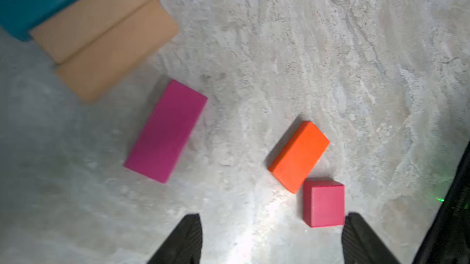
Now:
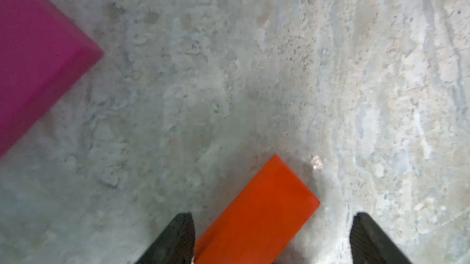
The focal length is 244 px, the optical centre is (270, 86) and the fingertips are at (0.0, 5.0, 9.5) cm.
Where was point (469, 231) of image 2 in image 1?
[408, 134]
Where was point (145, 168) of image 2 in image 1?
[240, 151]
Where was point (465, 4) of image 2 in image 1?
[367, 19]
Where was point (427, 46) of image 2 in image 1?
[355, 46]
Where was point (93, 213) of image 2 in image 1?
[222, 182]
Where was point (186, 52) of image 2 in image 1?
[243, 87]
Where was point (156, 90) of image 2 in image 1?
[234, 110]
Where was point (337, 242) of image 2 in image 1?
[343, 161]
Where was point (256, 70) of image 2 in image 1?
[277, 85]
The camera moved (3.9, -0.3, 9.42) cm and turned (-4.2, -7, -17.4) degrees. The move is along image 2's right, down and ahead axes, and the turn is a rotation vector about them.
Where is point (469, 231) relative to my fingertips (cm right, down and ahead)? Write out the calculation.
Same point in image 1: (408, 134)
Lens distortion: small
Without the rotation = (408, 134) rotated by (4.2, 7, 17.4) degrees = (427, 165)
Disparity in y = 165 − 231 = -66 px
Pixels from centre = 165 − 86 = 79 px
Depth = (focal length × move down − pixels from centre × move ahead) / disparity = (244 × (-0.3) − 79 × 9.42) / (-66) = (-73.2 − 744.18) / (-66) = -817.38 / (-66) = 12.4 cm
Right of the camera ≈ 10.2 cm
Down from the camera ≈ 6.9 cm
From the fingertips = (right, down, depth) − fingertips = (10.2, 6.9, 12.4) − (0.0, 5.0, 9.5) = (10.2, 1.9, 2.9) cm
Would closing now pinch that exact spot? no
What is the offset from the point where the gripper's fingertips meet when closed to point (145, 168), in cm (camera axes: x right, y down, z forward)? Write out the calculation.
Same point in image 1: (240, 151)
Lens distortion: small
Without the rotation = (240, 151) rotated by (4.2, 7, 17.4) degrees = (255, 125)
Disparity in x = 255 − 145 = 110 px
Pixels from centre = 255 − 270 = -15 px
Depth = (focal length × move right − pixels from centre × move ahead) / disparity = (244 × 3.9 − (-15) × 9.42) / 110 = (951.6 − (-141.3)) / 110 = 1092.9 / 110 = 9.9 cm
Right of the camera ≈ -5.1 cm
Down from the camera ≈ 3.1 cm
From the fingertips = (right, down, depth) − fingertips = (-5.1, 3.1, 9.9) − (0.0, 5.0, 9.5) = (-5.1, -1.9, 0.4) cm
Would closing now pinch that exact spot? no
